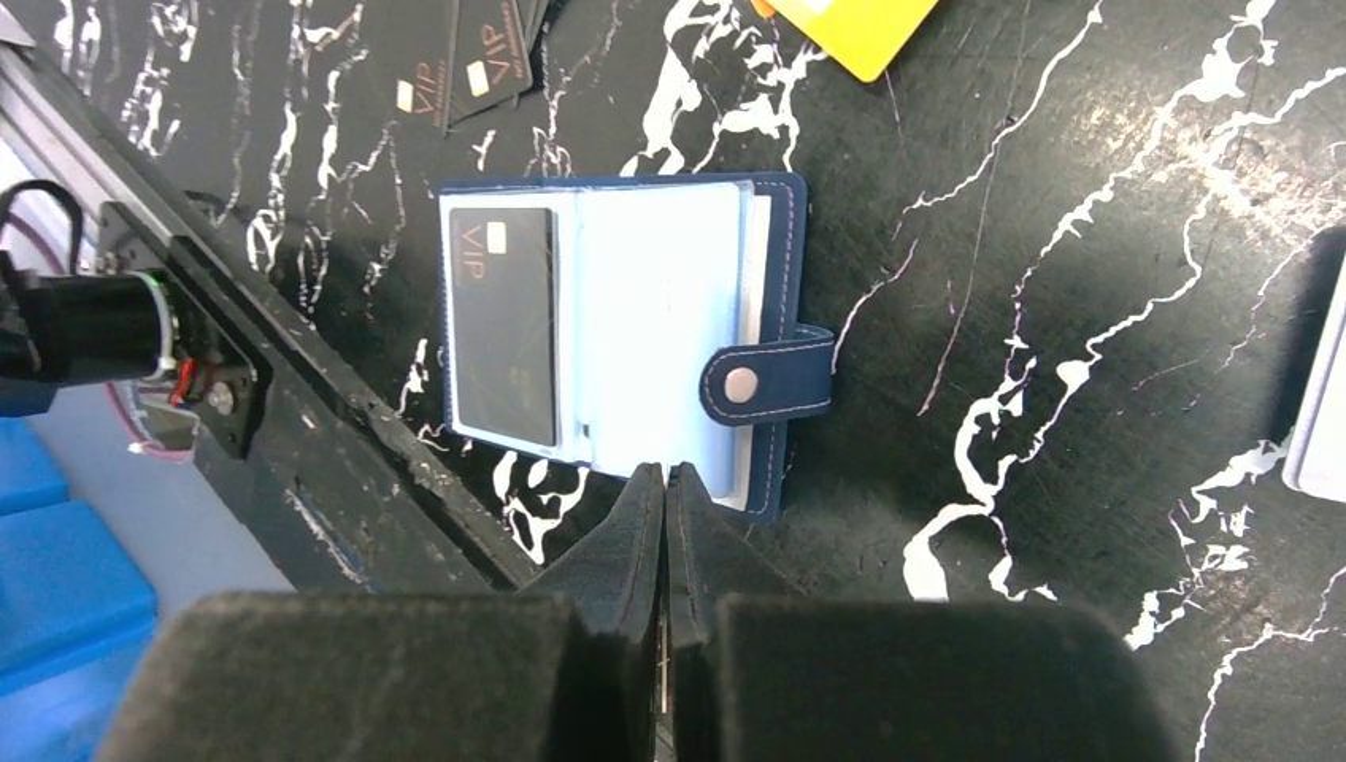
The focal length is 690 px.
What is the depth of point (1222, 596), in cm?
16.0
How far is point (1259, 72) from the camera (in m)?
0.143
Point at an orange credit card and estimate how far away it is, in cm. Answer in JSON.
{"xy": [872, 43], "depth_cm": 17.1}
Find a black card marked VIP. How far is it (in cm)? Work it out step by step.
Pixel: (502, 273)
Opposite edges: (501, 208), (504, 433)
Apparent size = sqrt((504 - 501)^2 + (433 - 208)^2) = 225 px
Real size ≈ 8.4 cm
Depth = focal length * real size / apparent size = 690 * 8.4 / 225 = 25.8 cm
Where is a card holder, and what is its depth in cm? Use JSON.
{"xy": [670, 357], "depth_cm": 21.8}
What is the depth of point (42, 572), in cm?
49.1
